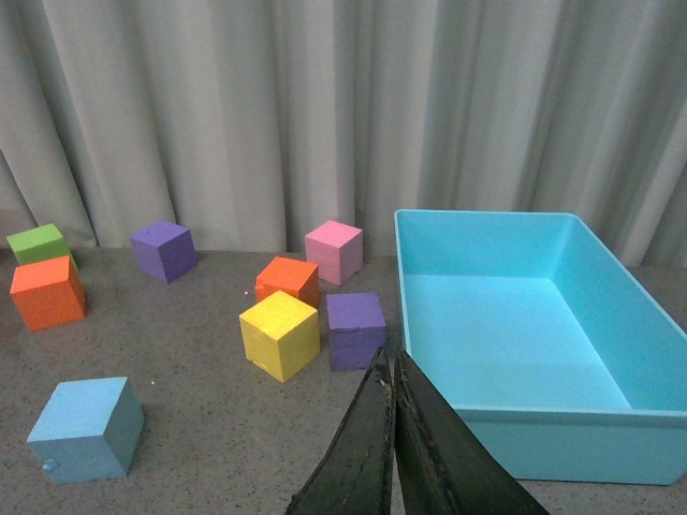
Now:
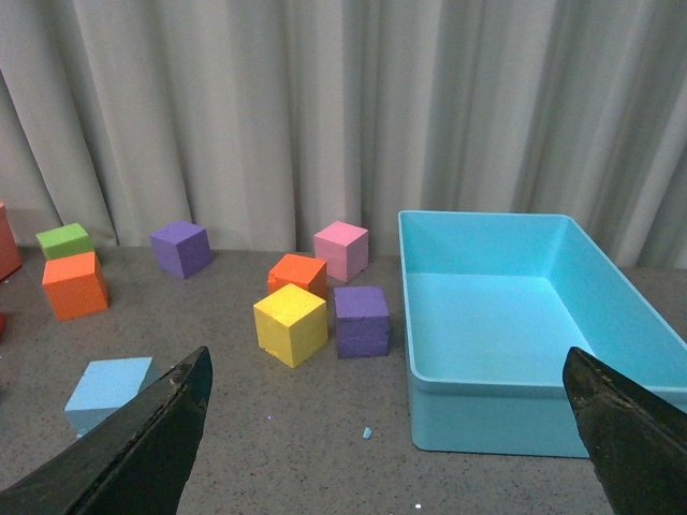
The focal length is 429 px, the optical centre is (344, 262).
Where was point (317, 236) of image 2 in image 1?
[308, 237]
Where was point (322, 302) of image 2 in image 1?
[313, 311]
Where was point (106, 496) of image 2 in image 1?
on the gripper
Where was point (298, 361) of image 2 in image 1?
[288, 374]
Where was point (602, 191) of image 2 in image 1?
[608, 187]
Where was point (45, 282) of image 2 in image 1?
[14, 291]
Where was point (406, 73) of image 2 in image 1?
[401, 62]
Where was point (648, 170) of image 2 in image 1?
[657, 164]
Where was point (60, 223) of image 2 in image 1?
[34, 224]
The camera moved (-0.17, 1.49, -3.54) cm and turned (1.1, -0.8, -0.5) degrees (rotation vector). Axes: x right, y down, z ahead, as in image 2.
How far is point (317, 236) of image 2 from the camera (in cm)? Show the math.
In image 1: (308, 237)
Lens distortion: small
Corrected for the turn = (308, 237) rotated by (-1.1, 0.8, 0.5) degrees = (314, 245)
Shift in y = 245 - 236 = 9 px, too small to triangulate
Estimated depth ≈ 63.4 cm
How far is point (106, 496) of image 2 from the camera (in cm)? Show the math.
In image 1: it moves with the camera, so can't triangulate
Estimated depth ≈ 6.3 cm
